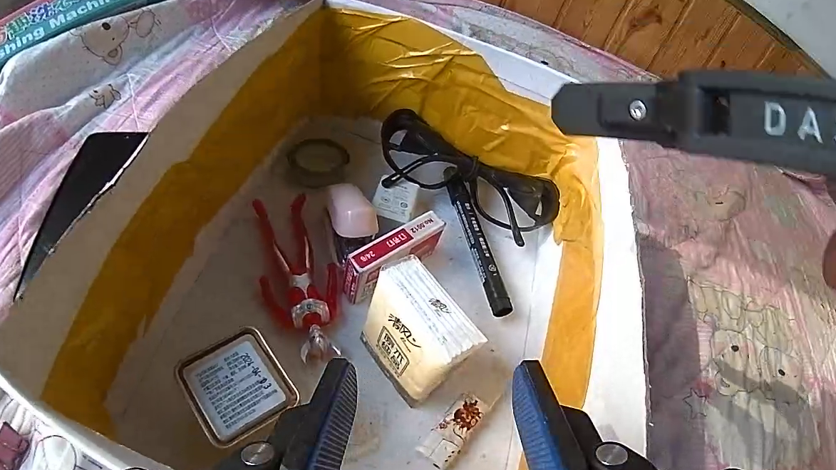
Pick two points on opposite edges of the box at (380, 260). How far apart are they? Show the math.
Physical span ≈ 7.5 cm
Edges: (342, 287), (440, 219)
Span in the image = √((440 - 342)² + (287 - 219)²) = 119 px
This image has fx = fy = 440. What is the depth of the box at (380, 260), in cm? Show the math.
Distance from the camera = focal length · physical span / span in the image = 440 · 7.5 / 119 = 27.7 cm
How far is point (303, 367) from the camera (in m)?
0.237
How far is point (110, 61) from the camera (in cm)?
33.4
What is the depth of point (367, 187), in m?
0.324
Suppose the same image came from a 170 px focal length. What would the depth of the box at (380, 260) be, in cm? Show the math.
Distance from the camera = focal length · physical span / span in the image = 170 · 7.5 / 119 = 10.7 cm
